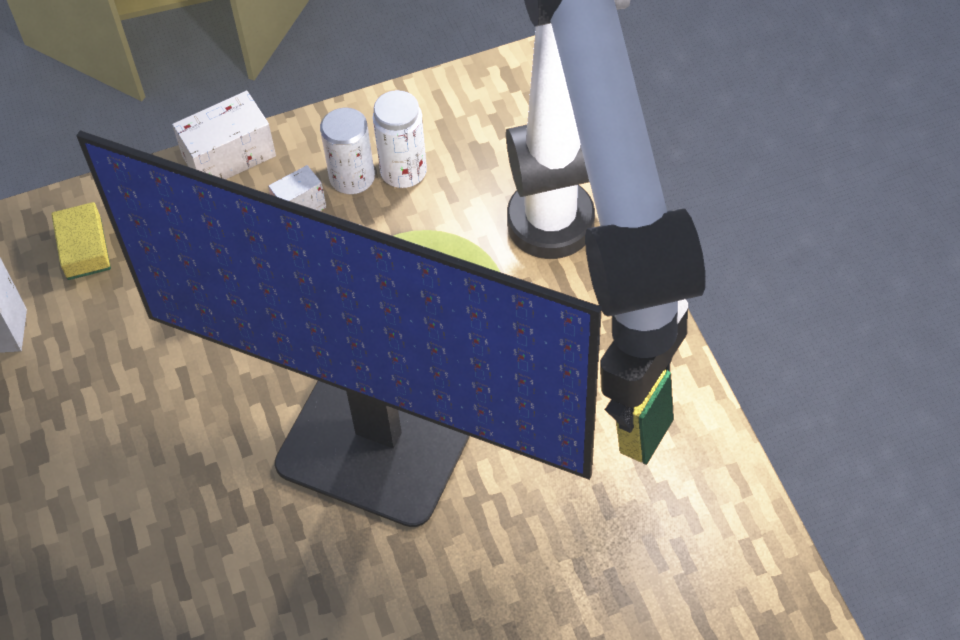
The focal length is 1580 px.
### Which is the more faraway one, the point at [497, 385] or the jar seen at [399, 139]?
jar seen at [399, 139]

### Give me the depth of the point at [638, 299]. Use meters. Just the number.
1.61

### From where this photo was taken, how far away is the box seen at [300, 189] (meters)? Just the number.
2.21

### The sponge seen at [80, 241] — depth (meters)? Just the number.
2.20

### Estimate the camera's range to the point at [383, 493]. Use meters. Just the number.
2.01

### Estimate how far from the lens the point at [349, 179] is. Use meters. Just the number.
2.24

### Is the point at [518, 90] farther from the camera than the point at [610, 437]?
Yep

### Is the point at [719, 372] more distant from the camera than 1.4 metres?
Yep

